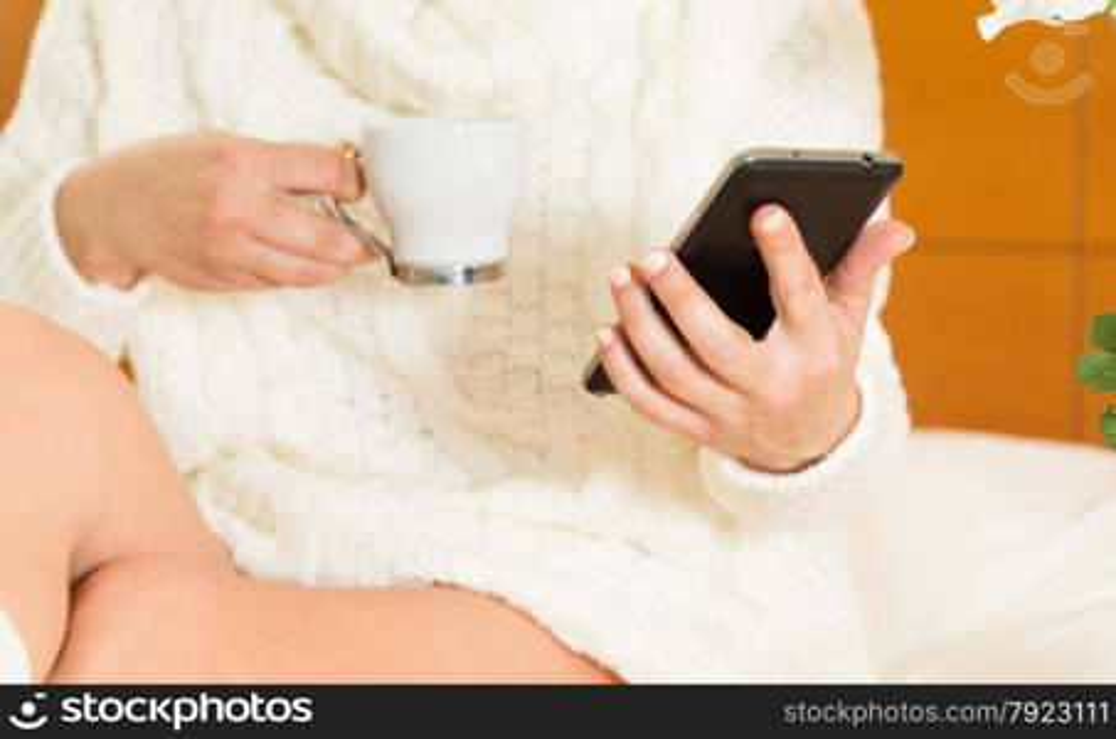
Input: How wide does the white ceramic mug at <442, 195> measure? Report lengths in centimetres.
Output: 7.5 centimetres
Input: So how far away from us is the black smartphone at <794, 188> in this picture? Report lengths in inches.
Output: 36.6 inches
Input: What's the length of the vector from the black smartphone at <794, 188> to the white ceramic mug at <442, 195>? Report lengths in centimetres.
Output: 15.6 centimetres
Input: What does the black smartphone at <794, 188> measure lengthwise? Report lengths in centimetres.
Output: 14.4 centimetres
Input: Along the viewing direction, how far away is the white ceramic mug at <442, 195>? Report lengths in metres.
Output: 1.002 metres
